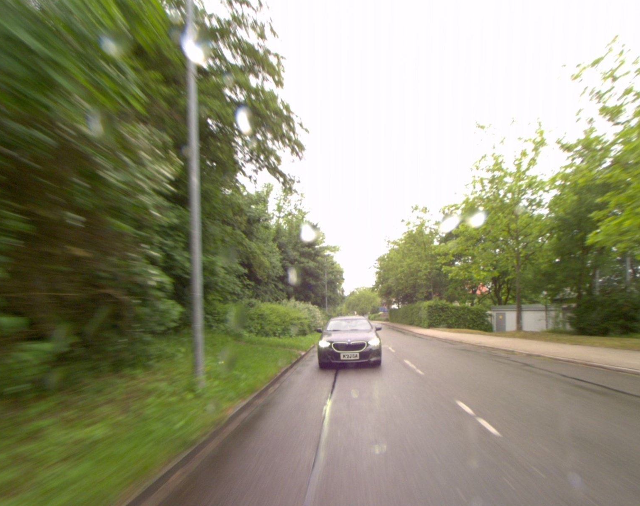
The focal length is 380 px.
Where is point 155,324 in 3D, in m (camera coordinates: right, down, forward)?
(-3.34, 1.50, 7.99)

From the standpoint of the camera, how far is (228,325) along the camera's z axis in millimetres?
18050

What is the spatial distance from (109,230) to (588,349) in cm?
1551

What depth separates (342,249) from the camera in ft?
245

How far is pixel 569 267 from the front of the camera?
17.5 metres

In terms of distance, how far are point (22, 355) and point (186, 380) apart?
276 cm

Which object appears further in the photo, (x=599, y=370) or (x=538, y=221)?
(x=538, y=221)

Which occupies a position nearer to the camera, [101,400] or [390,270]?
[101,400]

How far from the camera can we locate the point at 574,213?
18375mm

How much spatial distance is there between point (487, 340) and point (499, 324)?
17113mm

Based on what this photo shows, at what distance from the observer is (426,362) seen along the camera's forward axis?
11.9m

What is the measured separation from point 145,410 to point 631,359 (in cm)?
1316

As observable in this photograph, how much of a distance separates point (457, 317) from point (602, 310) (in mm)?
17865

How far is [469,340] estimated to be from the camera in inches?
756

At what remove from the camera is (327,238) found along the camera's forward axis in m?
80.6

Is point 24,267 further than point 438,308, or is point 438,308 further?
point 438,308

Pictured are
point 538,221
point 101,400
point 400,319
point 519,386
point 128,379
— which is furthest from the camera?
point 400,319

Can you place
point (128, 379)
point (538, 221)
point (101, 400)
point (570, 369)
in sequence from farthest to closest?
point (538, 221), point (570, 369), point (128, 379), point (101, 400)

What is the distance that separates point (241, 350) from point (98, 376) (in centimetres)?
624

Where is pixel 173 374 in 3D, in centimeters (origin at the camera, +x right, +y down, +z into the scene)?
(-326, 273, 850)

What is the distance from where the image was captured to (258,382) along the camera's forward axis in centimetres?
806

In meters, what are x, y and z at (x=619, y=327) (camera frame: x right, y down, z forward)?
(13.77, 3.36, 16.25)

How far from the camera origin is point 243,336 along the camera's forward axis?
55.6 ft
